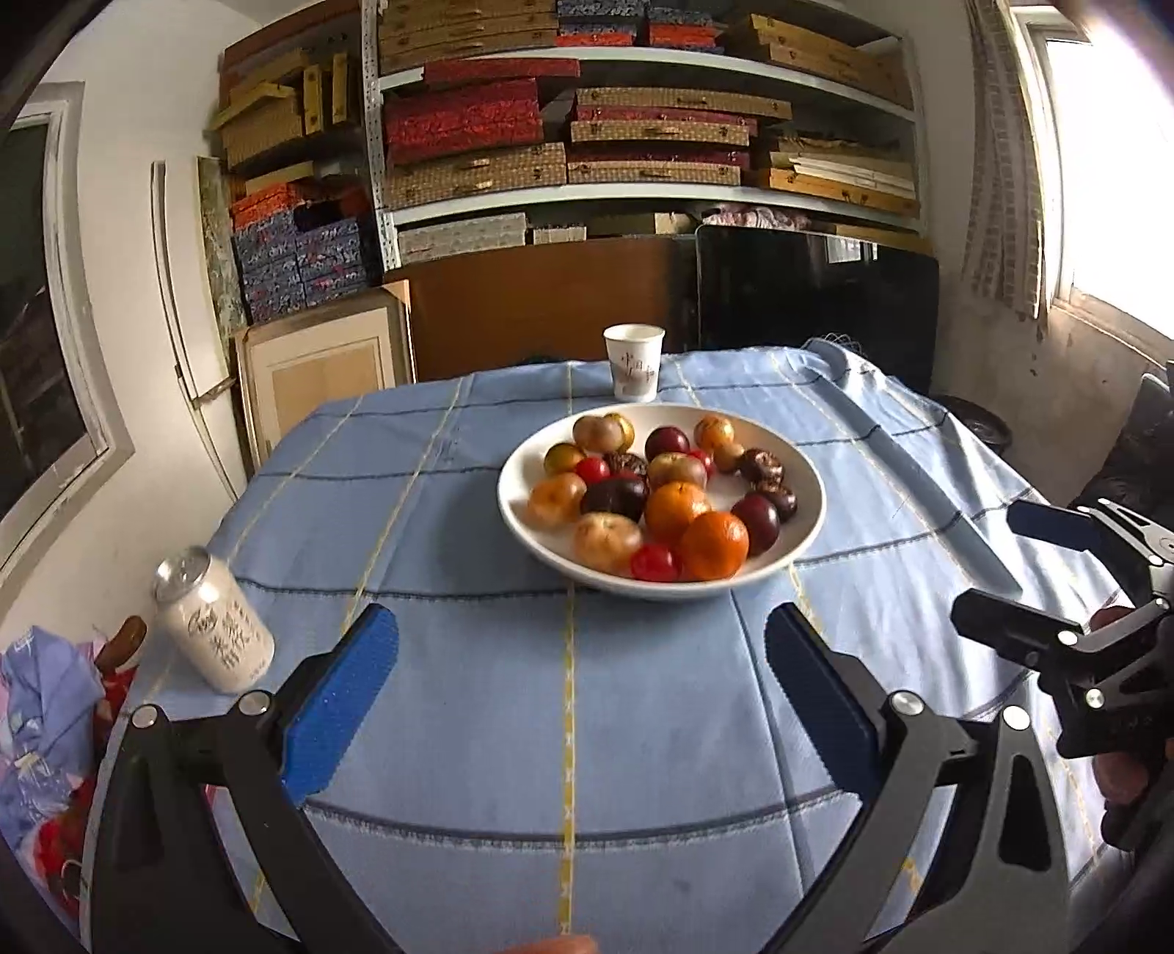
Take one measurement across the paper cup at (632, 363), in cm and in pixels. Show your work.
Real size ≈ 6.0 cm
Edges: (610, 363), (660, 363)
Apparent size = 660 − 610 = 50 px
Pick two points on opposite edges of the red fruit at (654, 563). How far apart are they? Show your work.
Real size ≈ 2.8 cm
Edges: (631, 563), (678, 563)
Apparent size = 678 − 631 = 47 px
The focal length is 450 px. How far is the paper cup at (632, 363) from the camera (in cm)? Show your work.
Depth = focal length × real size ÷ apparent size = 450 × 6.0 ÷ 50 = 54.0 cm
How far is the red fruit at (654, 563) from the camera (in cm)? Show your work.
Depth = focal length × real size ÷ apparent size = 450 × 2.8 ÷ 47 = 26.8 cm
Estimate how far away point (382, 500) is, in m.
0.403
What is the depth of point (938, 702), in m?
0.184
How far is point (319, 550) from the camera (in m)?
0.342
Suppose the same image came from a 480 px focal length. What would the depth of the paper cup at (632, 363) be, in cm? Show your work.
Depth = focal length × real size ÷ apparent size = 480 × 6.0 ÷ 50 = 57.6 cm
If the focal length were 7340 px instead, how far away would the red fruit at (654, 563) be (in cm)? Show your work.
Depth = focal length × real size ÷ apparent size = 7340 × 2.8 ÷ 47 = 437.3 cm
